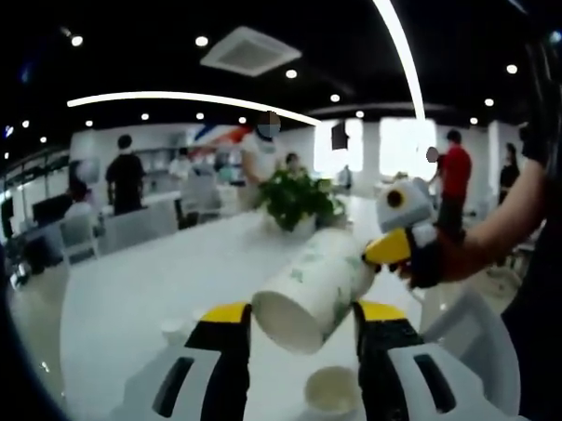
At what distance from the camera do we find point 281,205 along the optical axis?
2.772 ft

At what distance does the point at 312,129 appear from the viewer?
5893mm

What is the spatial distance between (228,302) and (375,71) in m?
4.066

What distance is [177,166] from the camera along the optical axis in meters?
3.716

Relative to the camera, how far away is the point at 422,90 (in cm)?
286.9

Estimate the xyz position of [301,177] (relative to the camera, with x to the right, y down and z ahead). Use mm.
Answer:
(96, -150, 902)

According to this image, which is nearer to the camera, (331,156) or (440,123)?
(440,123)

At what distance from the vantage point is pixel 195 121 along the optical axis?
15.490 ft

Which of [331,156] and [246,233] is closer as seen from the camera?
[246,233]

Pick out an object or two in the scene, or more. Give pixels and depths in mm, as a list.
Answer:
- white tabletop (147, 280): 565 mm
- paper cup (313, 289): 108 mm

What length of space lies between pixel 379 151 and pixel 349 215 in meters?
4.420

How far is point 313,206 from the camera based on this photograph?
84.4 cm

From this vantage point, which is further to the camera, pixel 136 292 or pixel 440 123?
pixel 440 123

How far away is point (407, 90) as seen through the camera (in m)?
3.160

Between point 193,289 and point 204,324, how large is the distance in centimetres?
54.5

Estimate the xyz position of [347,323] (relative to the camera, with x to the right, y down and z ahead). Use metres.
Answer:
(0.149, 0.260, 0.382)

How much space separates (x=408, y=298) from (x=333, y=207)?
1.657 feet

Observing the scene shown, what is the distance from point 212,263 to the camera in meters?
0.712
